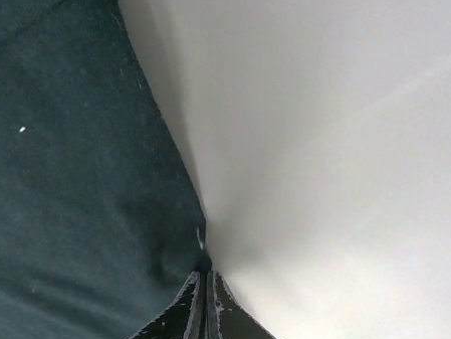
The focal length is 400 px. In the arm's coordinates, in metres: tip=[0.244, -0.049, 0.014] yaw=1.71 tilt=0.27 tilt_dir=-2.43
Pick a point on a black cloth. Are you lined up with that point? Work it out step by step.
Black cloth: pixel (49, 221)
Where the gripper would land: (208, 269)
Gap right in the picture ≈ -0.059 m
Gap up in the picture ≈ 0.019 m
Picture right, in the arm's axes = (cos(yaw), sin(yaw)) = (cos(1.71), sin(1.71)) = (-0.139, 0.990)
Picture up, in the arm's axes = (-sin(yaw), cos(yaw)) = (-0.990, -0.139)
Move = gap right × picture right + gap up × picture up = -0.059 × (-0.139, 0.990) + 0.019 × (-0.990, -0.139) = (-0.011, -0.061) m
Goal = tip + move = (0.244, -0.049) + (-0.011, -0.061) = (0.233, -0.110) m
Distance to move = √((-0.011)² + (-0.061)²) = 0.062 m
Lined up (within 0.02 m)? 0.062 ≥ 0.02, so no
